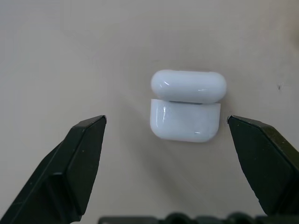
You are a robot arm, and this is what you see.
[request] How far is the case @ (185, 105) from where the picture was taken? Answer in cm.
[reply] 12.5 cm
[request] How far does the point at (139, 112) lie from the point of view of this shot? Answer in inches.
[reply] 5.5 in
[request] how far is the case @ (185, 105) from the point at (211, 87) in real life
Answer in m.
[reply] 0.022 m
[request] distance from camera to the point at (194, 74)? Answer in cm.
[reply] 11.3 cm
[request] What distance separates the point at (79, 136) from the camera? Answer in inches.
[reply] 2.8 in
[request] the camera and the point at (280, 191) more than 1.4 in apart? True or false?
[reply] true
